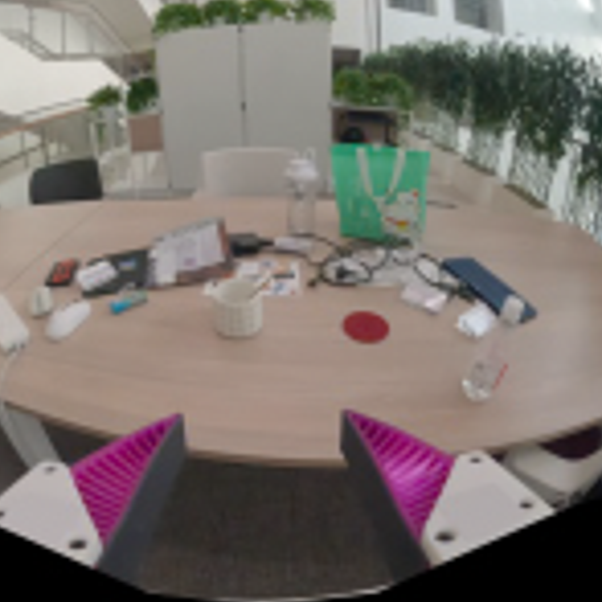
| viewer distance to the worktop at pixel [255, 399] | 52 centimetres |
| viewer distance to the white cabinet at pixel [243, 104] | 271 centimetres |
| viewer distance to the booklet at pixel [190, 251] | 84 centimetres |
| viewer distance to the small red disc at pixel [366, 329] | 66 centimetres |
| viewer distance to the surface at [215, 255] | 82 centimetres |
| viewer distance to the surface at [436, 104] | 375 centimetres |
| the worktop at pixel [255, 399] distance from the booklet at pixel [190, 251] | 47 centimetres |
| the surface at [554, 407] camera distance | 49 centimetres |
